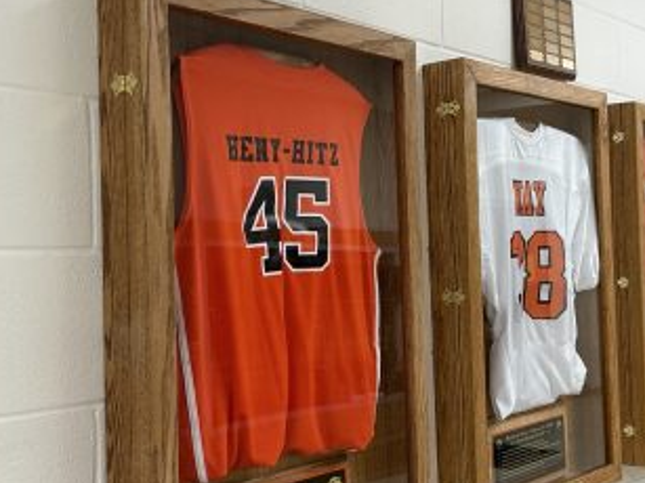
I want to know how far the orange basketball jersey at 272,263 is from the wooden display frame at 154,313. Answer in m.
0.225
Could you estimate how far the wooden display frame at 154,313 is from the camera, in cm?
166.8
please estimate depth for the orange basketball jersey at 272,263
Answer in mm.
1835
